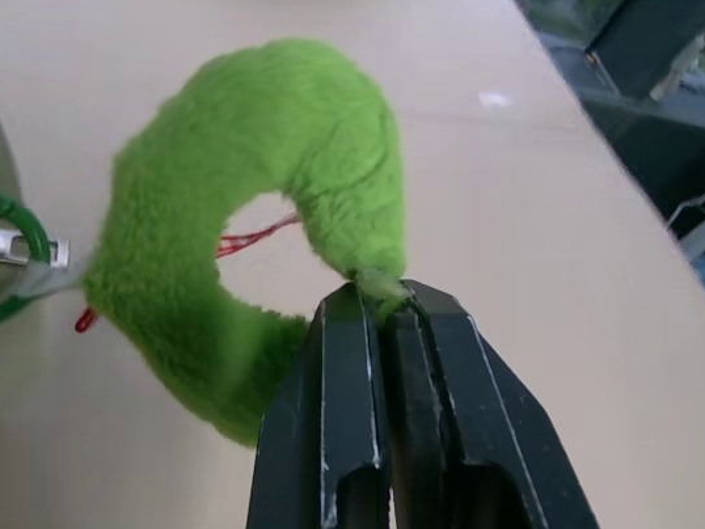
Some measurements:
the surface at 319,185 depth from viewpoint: 9 cm
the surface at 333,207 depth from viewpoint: 9 cm
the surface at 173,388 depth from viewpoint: 9 cm
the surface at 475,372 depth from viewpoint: 7 cm
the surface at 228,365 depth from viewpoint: 9 cm
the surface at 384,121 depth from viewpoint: 10 cm
